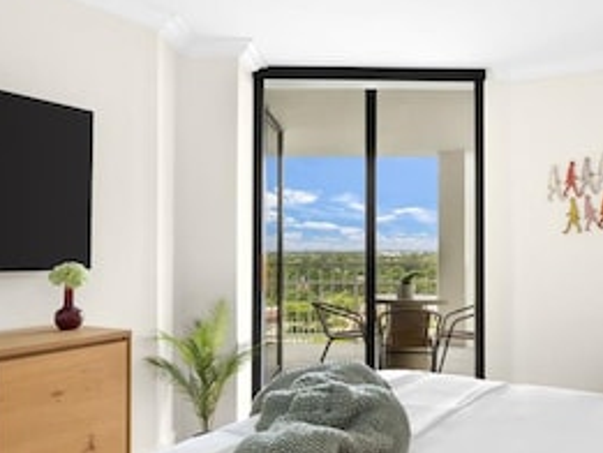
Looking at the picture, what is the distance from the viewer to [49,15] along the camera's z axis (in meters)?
3.45

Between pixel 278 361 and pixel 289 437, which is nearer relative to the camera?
pixel 289 437

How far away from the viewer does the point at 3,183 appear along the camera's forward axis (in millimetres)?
3106

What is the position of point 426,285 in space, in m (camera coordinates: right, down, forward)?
(0.93, 0.43, 4.80)

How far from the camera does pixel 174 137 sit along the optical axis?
4.32m

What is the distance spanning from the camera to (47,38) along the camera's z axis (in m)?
3.44

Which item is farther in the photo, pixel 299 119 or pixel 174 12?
pixel 299 119

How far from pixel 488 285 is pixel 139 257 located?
2262 mm

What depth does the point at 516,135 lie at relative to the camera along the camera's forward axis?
4480 millimetres

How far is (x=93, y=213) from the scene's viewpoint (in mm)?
3637

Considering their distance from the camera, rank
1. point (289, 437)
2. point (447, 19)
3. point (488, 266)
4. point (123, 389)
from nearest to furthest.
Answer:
point (289, 437), point (123, 389), point (447, 19), point (488, 266)

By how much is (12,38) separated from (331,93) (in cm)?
224

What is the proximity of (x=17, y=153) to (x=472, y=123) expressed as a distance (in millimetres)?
2942

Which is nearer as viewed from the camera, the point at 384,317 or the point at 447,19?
the point at 447,19

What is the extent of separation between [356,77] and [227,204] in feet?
4.30

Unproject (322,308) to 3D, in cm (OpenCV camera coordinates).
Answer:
(18, 60, 492)

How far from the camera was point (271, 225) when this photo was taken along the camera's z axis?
490 cm

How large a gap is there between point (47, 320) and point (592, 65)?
351cm

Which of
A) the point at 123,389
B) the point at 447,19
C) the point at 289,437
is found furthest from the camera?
the point at 447,19

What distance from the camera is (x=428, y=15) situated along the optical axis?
142 inches

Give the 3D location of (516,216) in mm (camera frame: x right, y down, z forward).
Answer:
(1492, -72, 4448)

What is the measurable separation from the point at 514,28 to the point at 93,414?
295 cm

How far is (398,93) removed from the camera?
15.9ft
